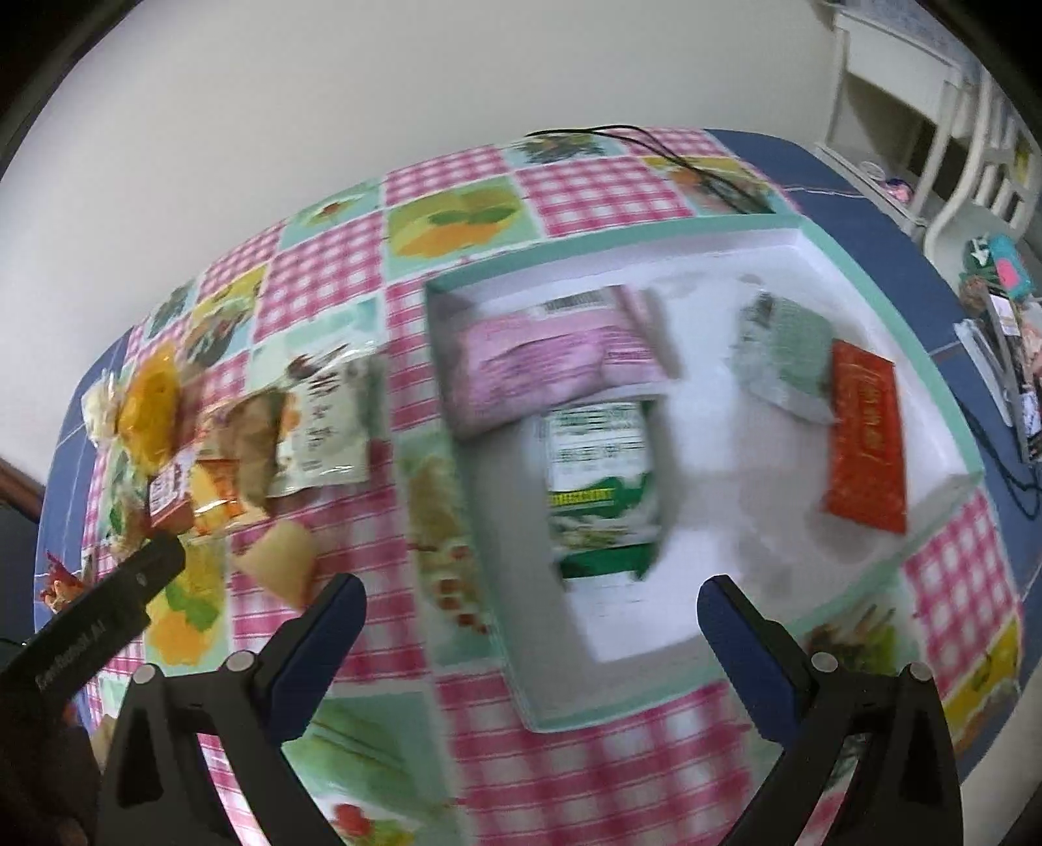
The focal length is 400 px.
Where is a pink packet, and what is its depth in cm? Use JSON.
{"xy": [526, 362], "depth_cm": 17.1}
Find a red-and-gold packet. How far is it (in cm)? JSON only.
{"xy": [866, 462], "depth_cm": 15.2}
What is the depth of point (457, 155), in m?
0.329
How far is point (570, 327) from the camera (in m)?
0.167
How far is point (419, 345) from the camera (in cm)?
22.7
